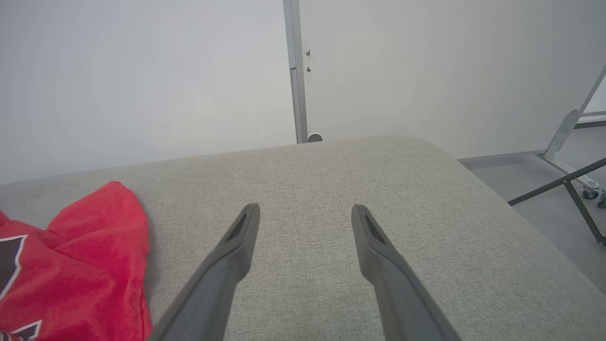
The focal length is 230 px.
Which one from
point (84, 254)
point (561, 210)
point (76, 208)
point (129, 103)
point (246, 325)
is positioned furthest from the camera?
point (561, 210)

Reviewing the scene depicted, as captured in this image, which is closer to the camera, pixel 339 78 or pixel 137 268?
pixel 137 268

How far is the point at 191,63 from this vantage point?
514mm

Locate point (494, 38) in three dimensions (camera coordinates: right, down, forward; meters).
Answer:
(0.512, -0.355, 0.611)

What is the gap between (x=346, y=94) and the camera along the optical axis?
2.195 feet

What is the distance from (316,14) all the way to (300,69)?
0.125 metres

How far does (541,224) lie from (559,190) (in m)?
0.227

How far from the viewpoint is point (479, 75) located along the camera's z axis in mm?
668

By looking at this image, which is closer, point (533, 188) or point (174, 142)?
point (174, 142)

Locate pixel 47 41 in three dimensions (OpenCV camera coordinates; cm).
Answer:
(-52.0, -26.3, 44.5)

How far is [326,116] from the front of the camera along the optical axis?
2.308 feet

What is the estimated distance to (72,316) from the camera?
17.6 cm

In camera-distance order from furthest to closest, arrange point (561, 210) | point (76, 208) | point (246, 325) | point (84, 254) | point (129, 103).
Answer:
point (561, 210)
point (129, 103)
point (76, 208)
point (84, 254)
point (246, 325)

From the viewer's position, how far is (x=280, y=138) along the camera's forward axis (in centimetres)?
64.8

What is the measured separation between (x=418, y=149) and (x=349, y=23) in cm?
35.8

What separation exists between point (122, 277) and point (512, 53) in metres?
0.967

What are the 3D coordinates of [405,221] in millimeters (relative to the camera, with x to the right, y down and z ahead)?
(117, 58, 267)

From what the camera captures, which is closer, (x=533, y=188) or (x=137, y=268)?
(x=137, y=268)

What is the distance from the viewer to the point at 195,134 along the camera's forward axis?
0.611 m

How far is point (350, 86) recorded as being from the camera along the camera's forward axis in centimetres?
65.6

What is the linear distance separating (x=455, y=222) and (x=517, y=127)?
0.795 meters

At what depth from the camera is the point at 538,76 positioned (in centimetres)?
68.5

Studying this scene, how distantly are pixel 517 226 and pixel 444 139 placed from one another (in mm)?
603
